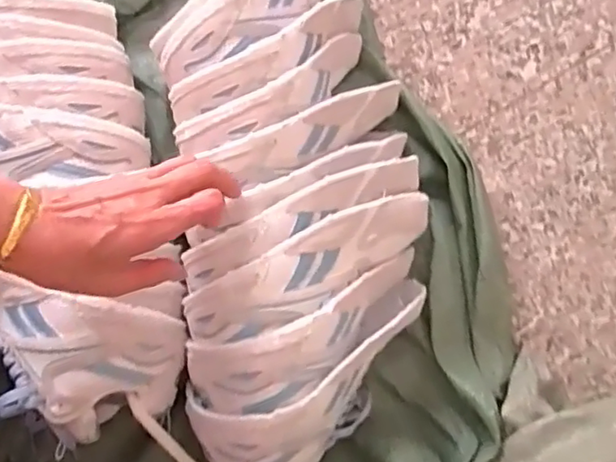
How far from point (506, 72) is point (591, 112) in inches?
3.85

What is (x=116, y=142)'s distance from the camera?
1.601 feet

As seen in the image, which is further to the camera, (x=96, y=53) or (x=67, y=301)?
(x=96, y=53)

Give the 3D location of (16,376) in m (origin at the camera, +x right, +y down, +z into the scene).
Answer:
(-0.225, 0.111, 0.459)

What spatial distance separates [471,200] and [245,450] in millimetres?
307

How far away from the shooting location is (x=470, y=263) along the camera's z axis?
1.874ft

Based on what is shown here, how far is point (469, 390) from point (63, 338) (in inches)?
13.36

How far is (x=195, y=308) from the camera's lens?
470mm

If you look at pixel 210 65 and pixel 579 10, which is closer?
pixel 210 65

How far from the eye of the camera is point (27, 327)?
45.4 centimetres

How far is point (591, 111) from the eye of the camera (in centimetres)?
62.4

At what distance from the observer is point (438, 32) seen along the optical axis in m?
0.64

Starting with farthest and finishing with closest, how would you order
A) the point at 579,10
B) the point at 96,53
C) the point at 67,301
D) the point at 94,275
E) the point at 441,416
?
the point at 579,10
the point at 441,416
the point at 96,53
the point at 67,301
the point at 94,275

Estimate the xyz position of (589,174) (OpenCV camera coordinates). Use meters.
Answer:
(0.292, -0.059, 0.615)

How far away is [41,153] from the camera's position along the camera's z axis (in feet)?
1.53

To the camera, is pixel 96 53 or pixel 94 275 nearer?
pixel 94 275

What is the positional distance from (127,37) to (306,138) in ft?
0.87

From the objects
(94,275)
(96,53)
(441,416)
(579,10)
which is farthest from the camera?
(579,10)

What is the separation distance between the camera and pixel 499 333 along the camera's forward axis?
569 mm

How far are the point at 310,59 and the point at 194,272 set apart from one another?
0.669 feet

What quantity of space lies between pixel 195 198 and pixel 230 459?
0.21 m

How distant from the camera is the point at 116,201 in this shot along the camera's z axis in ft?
1.25

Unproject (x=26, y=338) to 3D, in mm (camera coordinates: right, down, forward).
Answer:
(-216, 82, 454)
